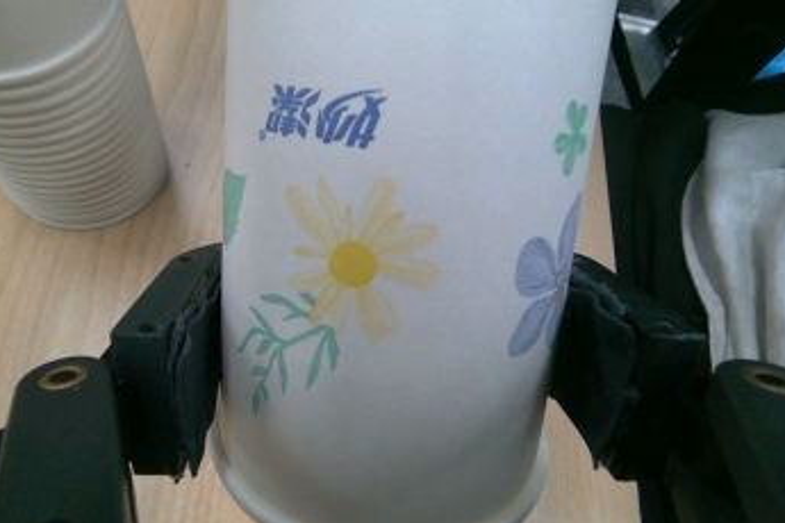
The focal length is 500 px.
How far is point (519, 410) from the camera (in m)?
0.077
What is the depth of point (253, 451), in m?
0.082
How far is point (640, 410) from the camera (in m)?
0.069
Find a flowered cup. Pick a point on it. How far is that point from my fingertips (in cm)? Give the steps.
Where the fingertips would meet: pixel (369, 305), depth ≈ 11.4 cm
Flowered cup: pixel (412, 103), depth ≈ 5.9 cm
Forward = object depth − fingertip depth = 5.9 − 11.4 = -5.5 cm
Right of the fingertips ≈ 0.1 cm
Down from the fingertips ≈ -2.8 cm
Straight-line distance = √(forward² + right² + down²) = √((-5.5)² + 0.1² + (-2.8)²) = 6.2 cm
